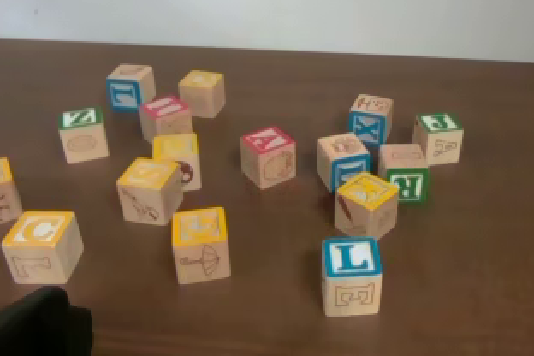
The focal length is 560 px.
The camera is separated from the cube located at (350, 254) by twelve inches.
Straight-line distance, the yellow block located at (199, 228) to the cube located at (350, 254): four inches.
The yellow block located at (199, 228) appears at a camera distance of thirteen inches.
